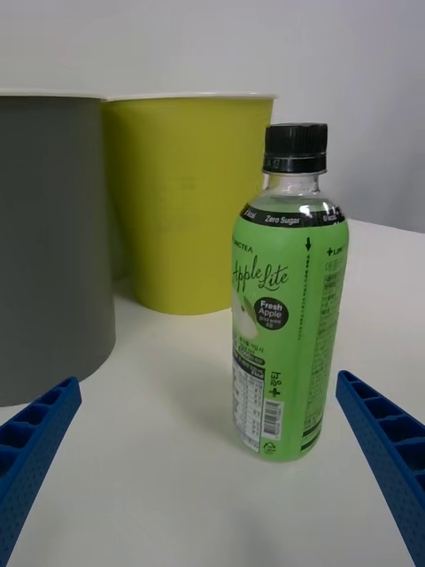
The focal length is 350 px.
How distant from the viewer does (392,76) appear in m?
0.800

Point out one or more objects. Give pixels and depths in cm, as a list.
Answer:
- bottle (290, 330): 18.6 cm

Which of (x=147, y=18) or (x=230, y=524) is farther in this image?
(x=147, y=18)

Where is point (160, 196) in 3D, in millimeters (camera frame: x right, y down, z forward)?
(-49, -87, 340)

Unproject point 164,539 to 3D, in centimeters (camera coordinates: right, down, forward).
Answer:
(-2.6, 14.1, 19.1)

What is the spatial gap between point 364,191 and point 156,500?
885mm

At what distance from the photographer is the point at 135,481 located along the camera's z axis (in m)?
0.222

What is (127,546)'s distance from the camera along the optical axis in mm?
188

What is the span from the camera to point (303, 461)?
236 mm

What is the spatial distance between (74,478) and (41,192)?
18.6 centimetres

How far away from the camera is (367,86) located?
75.4 centimetres

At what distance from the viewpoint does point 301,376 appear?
200 mm

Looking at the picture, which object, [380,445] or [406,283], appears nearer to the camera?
[380,445]

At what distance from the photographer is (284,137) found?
0.163 metres

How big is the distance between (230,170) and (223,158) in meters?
0.015

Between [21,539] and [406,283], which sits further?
[406,283]

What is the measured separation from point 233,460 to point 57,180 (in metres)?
0.222

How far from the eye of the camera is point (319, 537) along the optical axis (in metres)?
0.192
